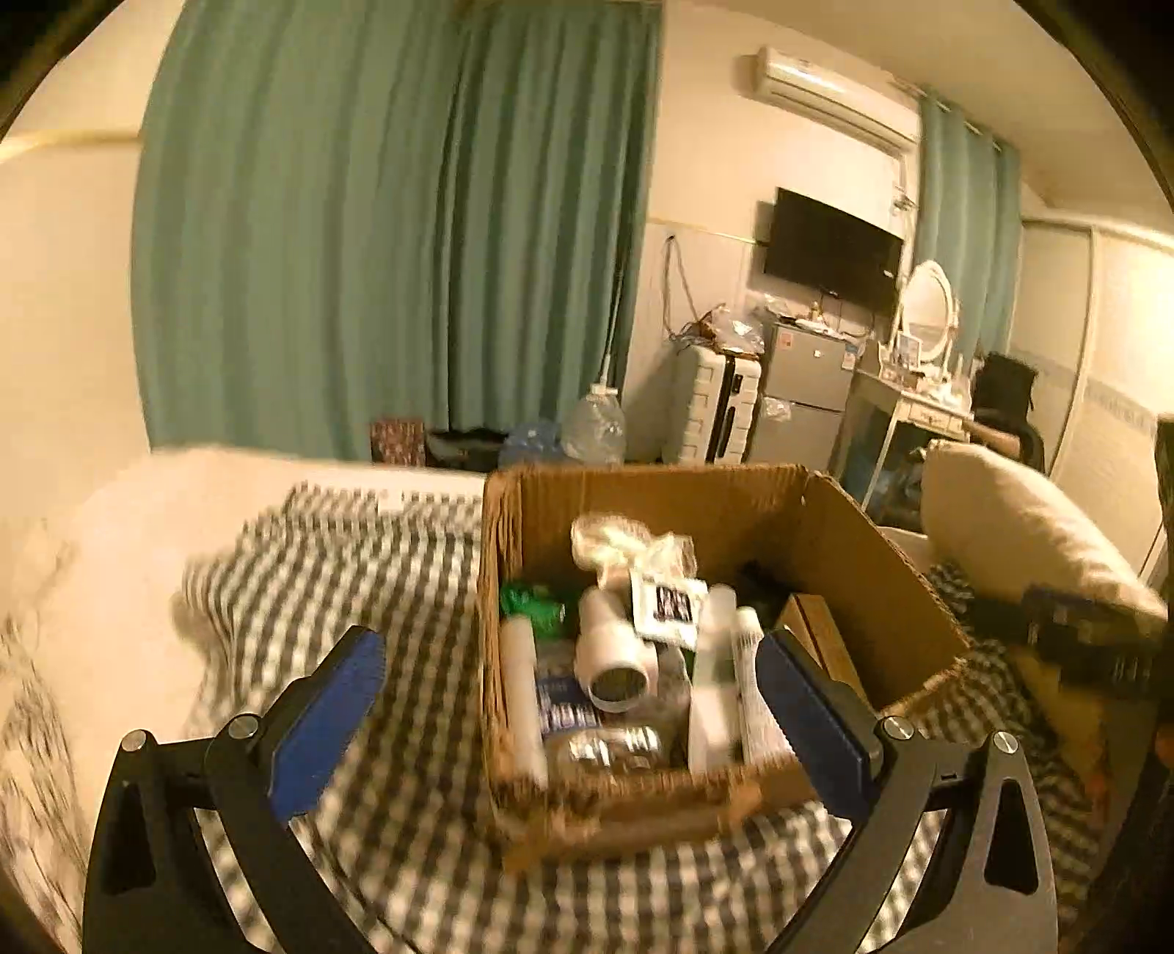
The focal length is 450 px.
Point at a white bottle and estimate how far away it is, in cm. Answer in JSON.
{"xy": [593, 428], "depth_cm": 160.4}
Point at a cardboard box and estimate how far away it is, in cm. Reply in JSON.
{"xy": [784, 518], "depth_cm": 36.2}
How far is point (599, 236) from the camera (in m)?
1.628
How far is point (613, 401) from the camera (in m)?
1.587
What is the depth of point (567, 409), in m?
1.982
